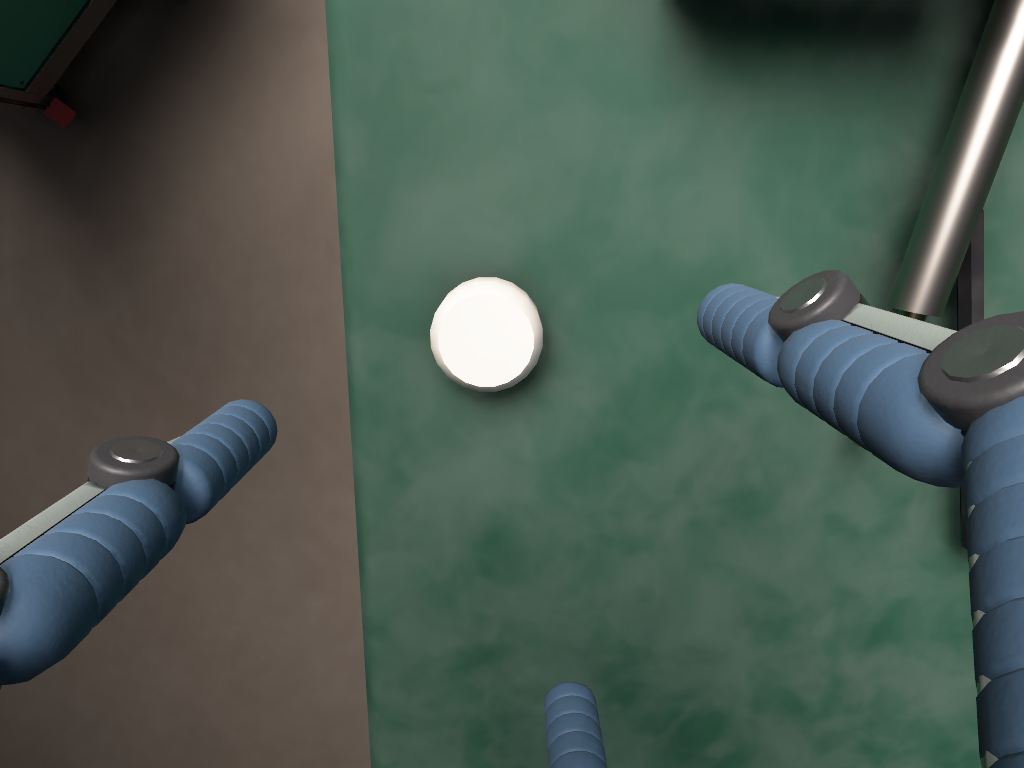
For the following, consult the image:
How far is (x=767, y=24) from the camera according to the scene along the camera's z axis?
233mm

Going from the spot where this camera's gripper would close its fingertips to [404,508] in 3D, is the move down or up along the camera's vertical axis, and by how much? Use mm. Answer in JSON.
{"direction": "down", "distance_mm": 31}

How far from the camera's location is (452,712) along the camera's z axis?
33.6 centimetres

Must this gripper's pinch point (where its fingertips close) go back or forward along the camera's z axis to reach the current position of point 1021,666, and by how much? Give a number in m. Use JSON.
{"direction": "back", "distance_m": 0.119}

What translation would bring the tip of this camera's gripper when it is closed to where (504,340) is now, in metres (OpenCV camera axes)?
(-0.004, -0.048, 0.086)

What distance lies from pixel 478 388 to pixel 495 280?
0.152ft

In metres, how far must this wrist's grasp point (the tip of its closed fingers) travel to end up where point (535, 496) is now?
0.13

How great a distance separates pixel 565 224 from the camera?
25.6cm

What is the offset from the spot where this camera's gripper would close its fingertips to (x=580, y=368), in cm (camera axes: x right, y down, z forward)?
(3.0, -3.7, 11.1)

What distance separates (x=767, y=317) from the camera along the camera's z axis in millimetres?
114

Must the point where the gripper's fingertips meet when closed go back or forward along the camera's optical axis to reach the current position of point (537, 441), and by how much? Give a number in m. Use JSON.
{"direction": "forward", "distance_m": 0.122}

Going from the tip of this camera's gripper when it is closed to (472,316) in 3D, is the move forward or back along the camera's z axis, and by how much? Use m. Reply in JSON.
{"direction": "forward", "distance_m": 0.083}

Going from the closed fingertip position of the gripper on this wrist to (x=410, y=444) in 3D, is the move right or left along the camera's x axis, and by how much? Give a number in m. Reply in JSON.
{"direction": "left", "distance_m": 0.049}

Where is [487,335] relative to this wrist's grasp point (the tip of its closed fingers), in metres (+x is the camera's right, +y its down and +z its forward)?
(-0.011, -0.050, 0.086)

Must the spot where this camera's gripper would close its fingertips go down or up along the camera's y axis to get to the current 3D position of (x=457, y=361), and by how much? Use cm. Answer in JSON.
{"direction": "up", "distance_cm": 3.9}

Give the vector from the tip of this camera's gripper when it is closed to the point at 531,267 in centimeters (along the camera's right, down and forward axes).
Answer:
(0.8, -8.0, 9.7)

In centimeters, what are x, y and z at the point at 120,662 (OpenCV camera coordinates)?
(-83.6, 59.5, 129.1)

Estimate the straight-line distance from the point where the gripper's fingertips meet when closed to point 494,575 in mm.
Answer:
160

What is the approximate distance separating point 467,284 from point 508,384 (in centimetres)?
4.6

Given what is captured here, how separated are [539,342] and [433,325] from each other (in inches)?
1.77
